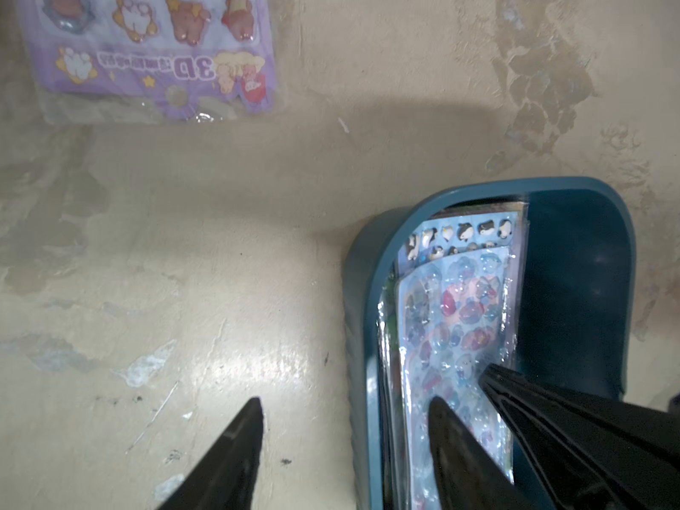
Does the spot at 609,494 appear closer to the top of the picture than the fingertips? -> no
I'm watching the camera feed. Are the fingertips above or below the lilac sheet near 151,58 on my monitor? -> below
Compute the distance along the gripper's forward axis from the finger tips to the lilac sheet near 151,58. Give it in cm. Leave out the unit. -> 8.9
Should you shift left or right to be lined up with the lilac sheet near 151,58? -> left
